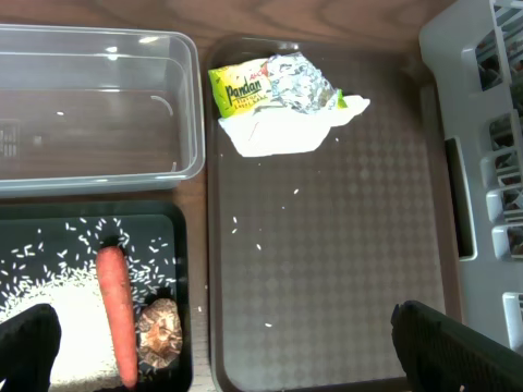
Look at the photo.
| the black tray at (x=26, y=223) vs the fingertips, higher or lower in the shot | higher |
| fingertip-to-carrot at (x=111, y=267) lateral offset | left by 11 cm |
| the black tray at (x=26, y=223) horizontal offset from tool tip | left by 20 cm |
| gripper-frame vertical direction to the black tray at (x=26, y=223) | down |
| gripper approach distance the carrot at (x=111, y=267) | 20 cm |
